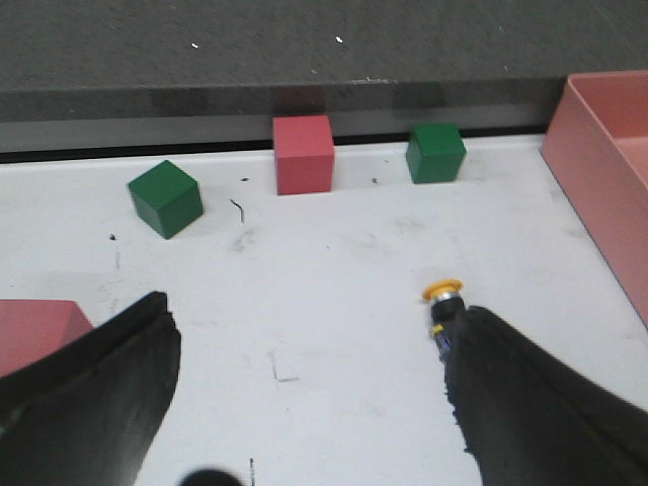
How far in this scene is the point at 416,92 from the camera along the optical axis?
536 mm

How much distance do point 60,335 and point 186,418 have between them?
0.112 metres

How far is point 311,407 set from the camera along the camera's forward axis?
0.393m

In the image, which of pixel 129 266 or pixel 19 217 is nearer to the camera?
pixel 129 266

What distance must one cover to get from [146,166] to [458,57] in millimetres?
365

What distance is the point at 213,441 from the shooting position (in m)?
0.374

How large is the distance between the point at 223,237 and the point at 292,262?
75 mm

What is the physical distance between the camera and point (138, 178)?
47.4 cm

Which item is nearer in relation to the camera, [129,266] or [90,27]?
[129,266]

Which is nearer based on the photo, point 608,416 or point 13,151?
point 608,416

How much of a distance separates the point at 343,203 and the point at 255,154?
12.0 cm

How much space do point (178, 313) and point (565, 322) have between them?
1.140 feet

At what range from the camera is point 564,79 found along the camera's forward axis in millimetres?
545

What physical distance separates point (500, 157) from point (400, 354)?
288 millimetres

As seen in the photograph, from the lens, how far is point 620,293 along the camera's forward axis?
47.5cm

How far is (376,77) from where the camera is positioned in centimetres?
52.3

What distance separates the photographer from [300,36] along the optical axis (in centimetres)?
56.1

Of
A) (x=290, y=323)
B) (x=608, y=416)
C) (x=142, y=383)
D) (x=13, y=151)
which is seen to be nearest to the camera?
(x=608, y=416)

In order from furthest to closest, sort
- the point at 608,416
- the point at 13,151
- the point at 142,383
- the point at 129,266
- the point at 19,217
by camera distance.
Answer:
the point at 13,151 → the point at 19,217 → the point at 129,266 → the point at 142,383 → the point at 608,416

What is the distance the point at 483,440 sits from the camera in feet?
0.305

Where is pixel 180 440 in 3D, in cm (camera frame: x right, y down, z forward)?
(-10.7, 16.4, 37.3)

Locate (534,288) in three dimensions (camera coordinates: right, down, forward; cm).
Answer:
(19.9, 6.4, 47.6)

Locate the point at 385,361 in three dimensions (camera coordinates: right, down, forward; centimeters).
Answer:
(5.1, 12.0, 42.1)
